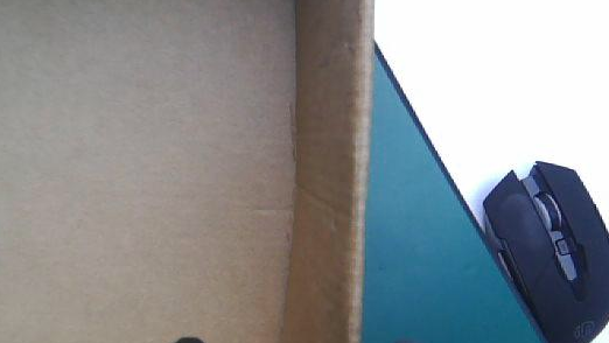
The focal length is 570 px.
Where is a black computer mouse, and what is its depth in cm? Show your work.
Pixel: (555, 258)
Opposite edges: (516, 176), (602, 328)
Apparent size = √((602 - 516)² + (328 - 176)²) = 175 px
Actual size ≈ 9.3 cm
Distance = focal length · actual size / apparent size = 570 · 9.3 / 175 = 30.3 cm
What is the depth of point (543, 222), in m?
0.285
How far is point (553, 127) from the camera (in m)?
0.304
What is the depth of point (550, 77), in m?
0.301
